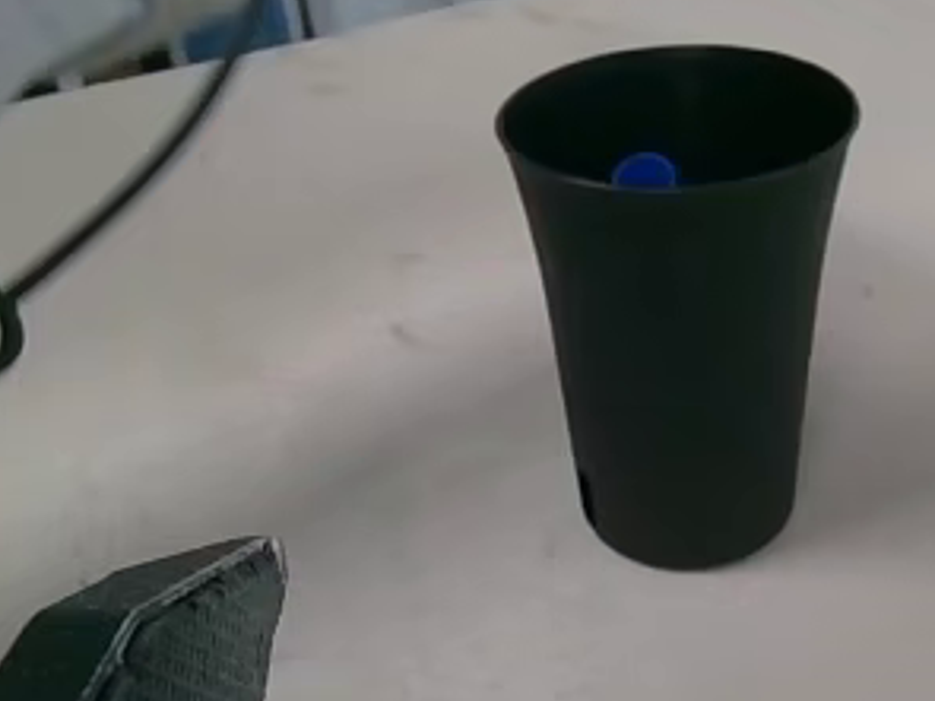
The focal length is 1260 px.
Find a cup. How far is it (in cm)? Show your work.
Position in the image: (664, 388)
Edge pixels: (662, 49), (771, 542)
Size in pixels = sqrt((771 - 662)**2 + (542 - 49)**2) = 505 px
Actual size ~ 12.8 cm
Distance from the camera = focal length * actual size / size in pixels = 1260 * 12.8 / 505 = 31.9 cm
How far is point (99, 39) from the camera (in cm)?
27.5
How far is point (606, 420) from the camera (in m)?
0.315
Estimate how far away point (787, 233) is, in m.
0.275
